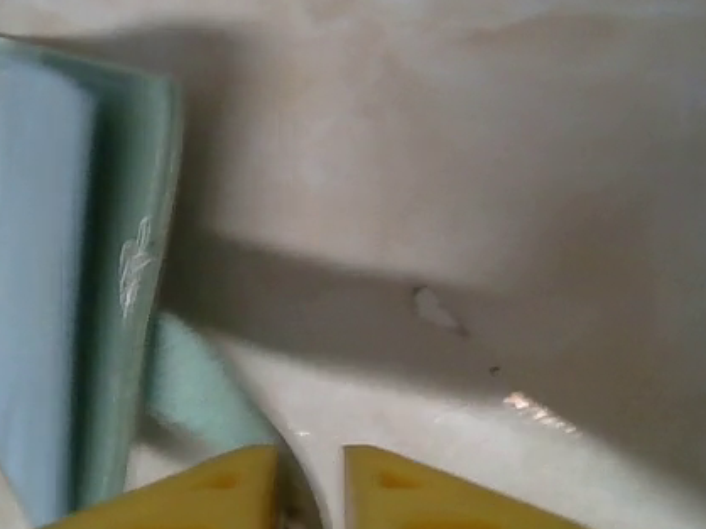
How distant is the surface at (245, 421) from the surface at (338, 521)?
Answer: 30 mm
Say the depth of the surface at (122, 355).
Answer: 123 mm
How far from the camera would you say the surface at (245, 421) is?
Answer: 126 mm
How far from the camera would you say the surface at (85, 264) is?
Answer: 123 mm
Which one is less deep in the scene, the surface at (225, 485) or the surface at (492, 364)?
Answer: The surface at (225, 485)
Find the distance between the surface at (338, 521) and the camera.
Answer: 137 mm
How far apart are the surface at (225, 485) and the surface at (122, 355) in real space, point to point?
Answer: 52 mm
